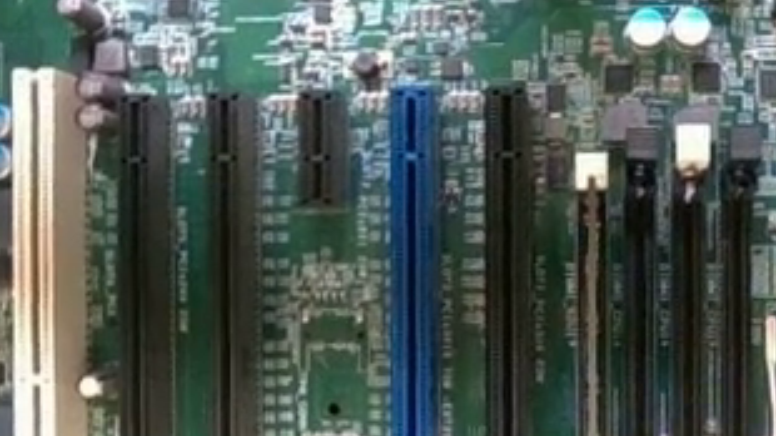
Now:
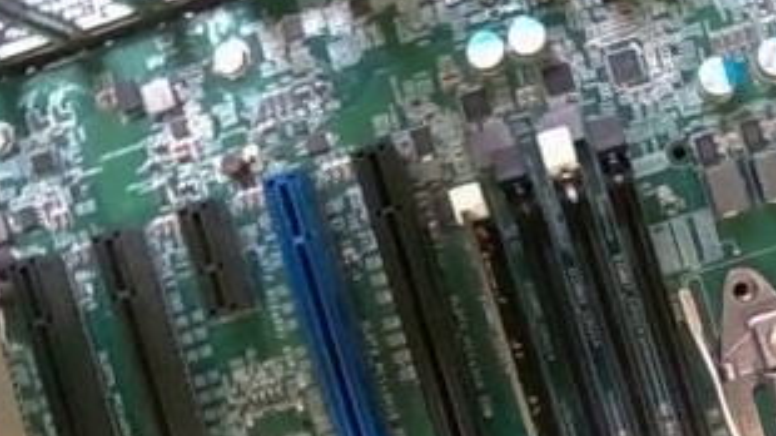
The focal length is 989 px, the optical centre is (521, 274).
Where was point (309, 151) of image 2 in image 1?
[442, 73]
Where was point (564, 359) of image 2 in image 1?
[631, 348]
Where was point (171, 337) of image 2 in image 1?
[253, 212]
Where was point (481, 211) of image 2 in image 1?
[602, 182]
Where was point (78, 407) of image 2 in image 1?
[147, 253]
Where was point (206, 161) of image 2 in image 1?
[338, 53]
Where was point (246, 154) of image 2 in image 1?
[380, 58]
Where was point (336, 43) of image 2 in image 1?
out of view
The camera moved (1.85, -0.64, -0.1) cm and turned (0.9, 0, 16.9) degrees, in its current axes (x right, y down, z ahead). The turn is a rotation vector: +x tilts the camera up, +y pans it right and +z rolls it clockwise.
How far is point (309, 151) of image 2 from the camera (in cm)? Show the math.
Same point in image 1: (442, 73)
Lens distortion: small
Without the rotation = (442, 73) rotated by (-0.9, 0, -16.9) degrees = (390, 120)
Parallax in x = 390 - 309 = 81 px
Pixels from centre = 390 - 521 = -131 px
Depth = (focal length * move right - pixels from centre * move ahead) / parallax = (989 * 1.85 - (-131) * (-0.1)) / 81 = (1829.65 - 13.1) / 81 = 1816.55 / 81 = 22.4 cm
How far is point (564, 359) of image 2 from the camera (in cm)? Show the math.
Same point in image 1: (631, 348)
Lens distortion: small
Without the rotation = (631, 348) rotated by (-0.9, 0, -16.9) degrees = (650, 328)
Parallax in x = 650 - 564 = 86 px
Pixels from centre = 650 - 521 = 129 px
Depth = (focal length * move right - pixels from centre * move ahead) / parallax = (989 * 1.85 - 129 * (-0.1)) / 86 = (1829.65 - (-12.9)) / 86 = 1842.55 / 86 = 21.4 cm
